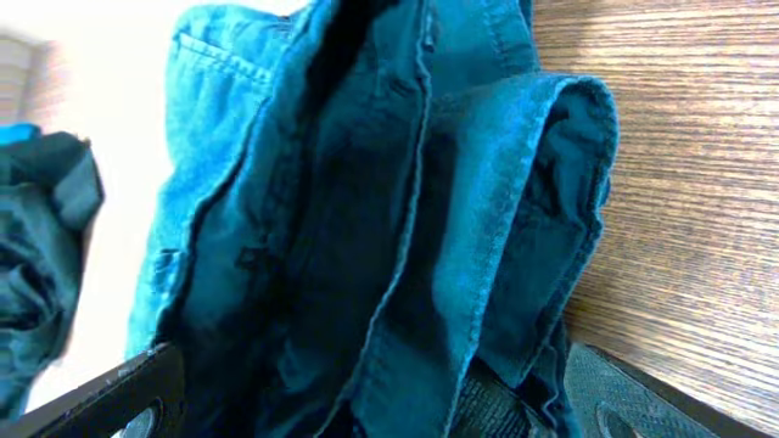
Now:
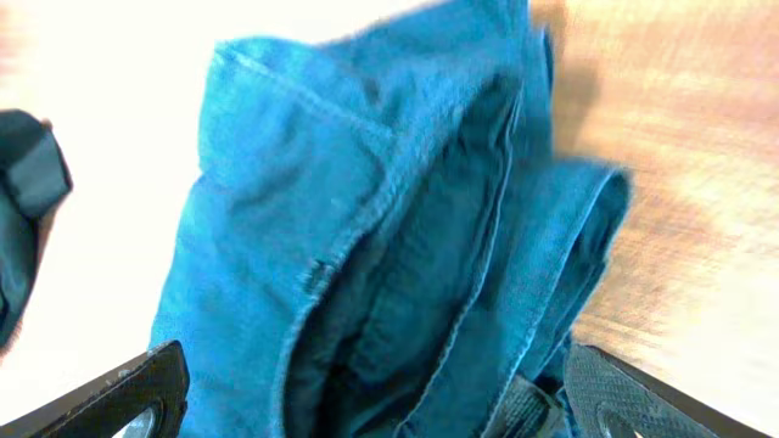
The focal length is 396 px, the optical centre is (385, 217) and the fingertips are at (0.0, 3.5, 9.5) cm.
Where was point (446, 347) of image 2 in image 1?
[362, 348]
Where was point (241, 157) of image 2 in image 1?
[184, 143]
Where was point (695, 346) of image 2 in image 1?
[760, 340]
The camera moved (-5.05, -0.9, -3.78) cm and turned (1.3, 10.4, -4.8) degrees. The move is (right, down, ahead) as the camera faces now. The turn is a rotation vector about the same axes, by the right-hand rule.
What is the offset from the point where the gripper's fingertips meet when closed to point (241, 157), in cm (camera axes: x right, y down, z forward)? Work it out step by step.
In image 1: (184, 143)
Lens distortion: small
With the camera's turn undone = (184, 143) rotated by (-1.3, -10.4, 4.8) degrees = (92, 122)
Disparity in x = 92 - 241 = -149 px
Pixels from centre = 92 - 385 = -293 px
Depth = (focal length * move right - pixels from centre * move ahead) / disparity = (396 * (-5.05) - (-293) * (-3.78)) / (-149) = (-1999.8 - 1107.54) / (-149) = -3107.34 / (-149) = 20.9 cm
Right of the camera = (x - centre x) * depth / focal length = (241 - 385) * 20.9 / 396 = -7.6 cm
Down from the camera = (y - centre y) * depth / focal length = (157 - 217) * 20.9 / 396 = -3.2 cm
From the fingertips = (right, down, depth) - fingertips = (-7.6, -3.2, 20.9) - (0.0, 3.5, 9.5) = (-7.6, -6.7, 11.4) cm
Between the fingers? no
